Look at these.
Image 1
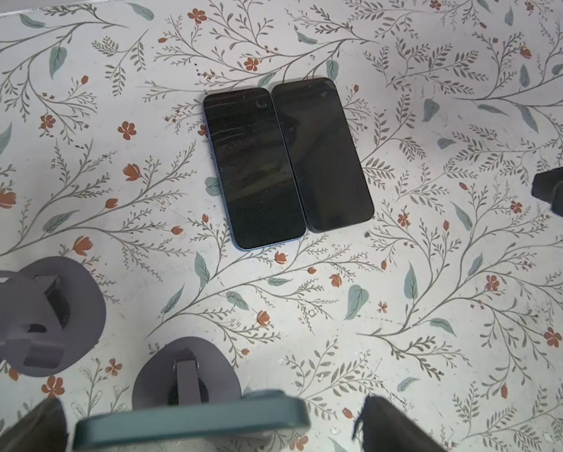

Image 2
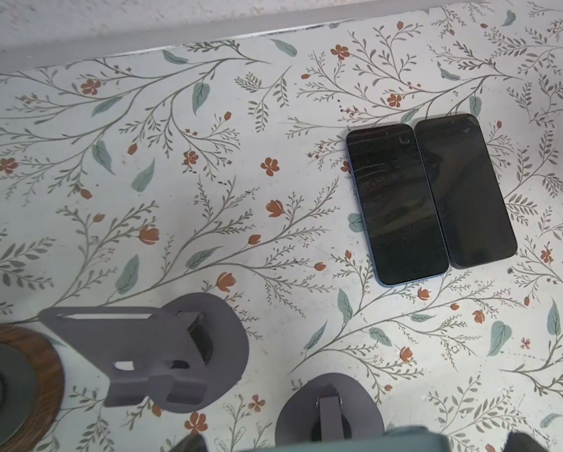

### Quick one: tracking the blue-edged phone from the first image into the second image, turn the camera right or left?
right

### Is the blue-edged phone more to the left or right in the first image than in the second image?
left

